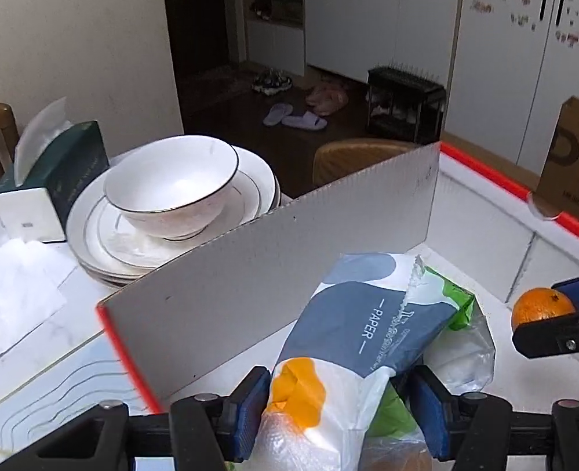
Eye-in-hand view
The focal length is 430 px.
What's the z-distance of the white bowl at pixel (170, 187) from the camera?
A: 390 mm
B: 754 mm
A
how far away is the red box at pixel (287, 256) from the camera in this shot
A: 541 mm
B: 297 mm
B
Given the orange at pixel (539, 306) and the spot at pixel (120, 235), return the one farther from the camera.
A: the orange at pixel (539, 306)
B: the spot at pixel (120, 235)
B
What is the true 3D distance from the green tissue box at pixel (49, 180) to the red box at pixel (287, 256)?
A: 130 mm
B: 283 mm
B
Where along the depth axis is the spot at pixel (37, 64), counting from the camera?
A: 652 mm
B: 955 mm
B
